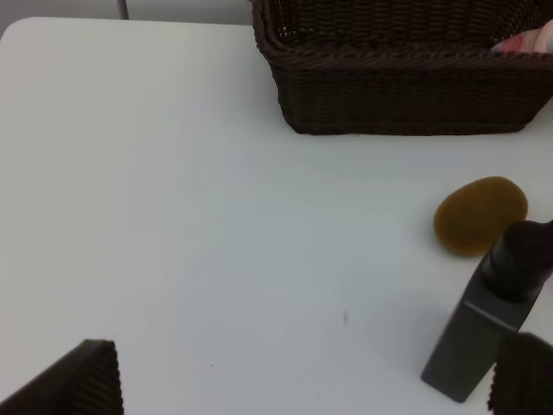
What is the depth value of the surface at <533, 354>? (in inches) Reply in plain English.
Around 3.7 in.
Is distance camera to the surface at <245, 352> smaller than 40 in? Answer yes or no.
yes
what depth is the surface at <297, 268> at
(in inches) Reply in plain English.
The camera is 19.5 in from the surface at <297, 268>.
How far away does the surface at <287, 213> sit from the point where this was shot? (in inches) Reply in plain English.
It's 21.2 in away.
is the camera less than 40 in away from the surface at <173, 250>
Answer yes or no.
yes
